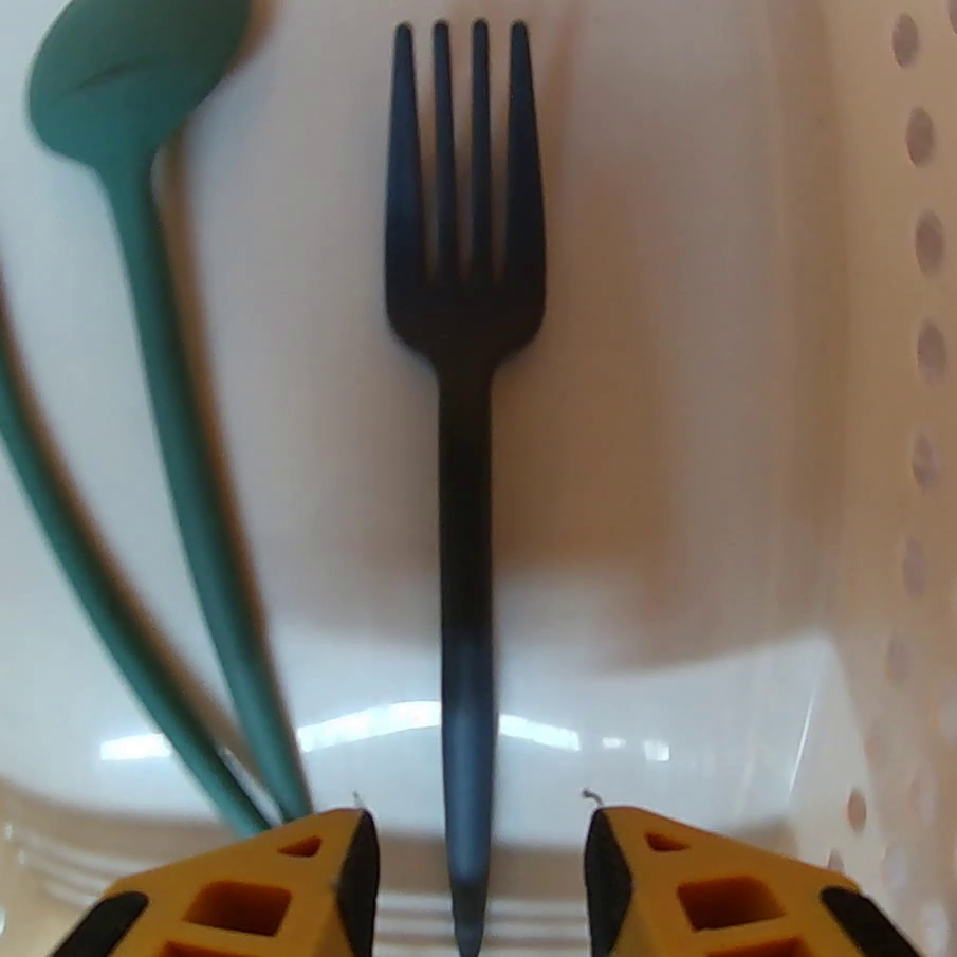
* **the spoon @ (x=140, y=50) left-right relation to gripper:** left
* **left/right shift for the white perforated basket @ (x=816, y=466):** 2.1 inches right
* **jaw alignment to the fork:** 0.1 inches left, 2.3 inches up
* **fingers to the fork forward along the gripper's pointing direction:** 1.6 inches
